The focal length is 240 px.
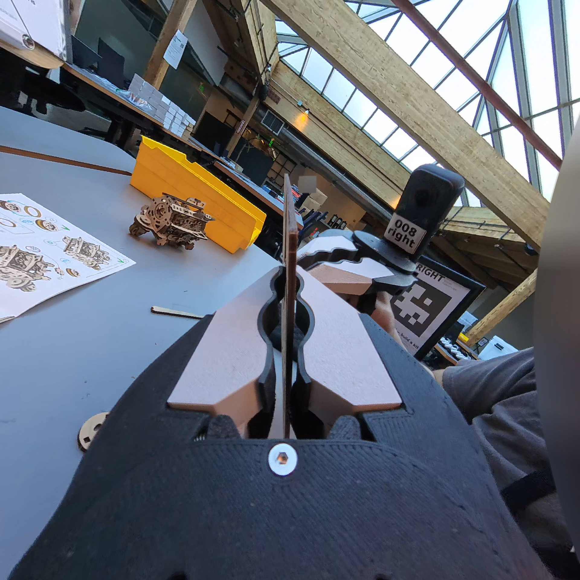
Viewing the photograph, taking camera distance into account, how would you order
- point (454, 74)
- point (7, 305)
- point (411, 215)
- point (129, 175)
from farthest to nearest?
point (454, 74), point (129, 175), point (411, 215), point (7, 305)

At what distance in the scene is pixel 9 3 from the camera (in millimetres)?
271

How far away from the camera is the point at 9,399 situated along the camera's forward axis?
0.14 m

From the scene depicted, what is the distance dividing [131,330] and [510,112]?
543.8cm

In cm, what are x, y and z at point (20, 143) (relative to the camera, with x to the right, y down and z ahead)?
(-41.8, -22.8, 37.8)

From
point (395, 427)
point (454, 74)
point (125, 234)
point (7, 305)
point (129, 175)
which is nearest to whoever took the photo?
point (395, 427)

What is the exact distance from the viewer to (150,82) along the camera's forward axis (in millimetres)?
3679

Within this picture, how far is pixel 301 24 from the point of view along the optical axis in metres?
3.44

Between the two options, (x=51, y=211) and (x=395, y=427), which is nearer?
(x=395, y=427)

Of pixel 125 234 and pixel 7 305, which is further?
pixel 125 234

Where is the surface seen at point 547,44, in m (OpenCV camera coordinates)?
(4.026, -3.828, 3.800)

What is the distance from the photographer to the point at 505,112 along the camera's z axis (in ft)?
11.77

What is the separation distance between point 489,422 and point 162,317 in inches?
15.60

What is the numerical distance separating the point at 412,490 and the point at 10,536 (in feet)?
0.55

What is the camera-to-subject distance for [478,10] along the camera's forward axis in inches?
158.75

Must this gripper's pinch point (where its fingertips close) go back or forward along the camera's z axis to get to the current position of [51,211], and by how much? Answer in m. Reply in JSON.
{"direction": "forward", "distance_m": 0.143}

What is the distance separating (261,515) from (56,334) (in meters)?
0.22

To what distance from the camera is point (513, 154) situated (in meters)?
4.84

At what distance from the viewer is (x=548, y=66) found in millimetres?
3933

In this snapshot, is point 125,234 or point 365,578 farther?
point 125,234

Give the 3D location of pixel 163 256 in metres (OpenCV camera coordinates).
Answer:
(-0.194, -0.051, 0.374)

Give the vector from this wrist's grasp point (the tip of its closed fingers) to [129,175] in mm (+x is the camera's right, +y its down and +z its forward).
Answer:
(-379, -257, 422)

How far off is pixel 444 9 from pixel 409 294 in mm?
6178

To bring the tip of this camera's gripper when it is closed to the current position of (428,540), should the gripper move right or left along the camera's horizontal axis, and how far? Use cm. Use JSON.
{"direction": "right", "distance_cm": 2.3}

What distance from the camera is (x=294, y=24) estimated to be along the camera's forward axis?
3.46m

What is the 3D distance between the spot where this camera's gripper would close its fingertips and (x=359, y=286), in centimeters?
6.1

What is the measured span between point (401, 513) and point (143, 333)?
0.813ft
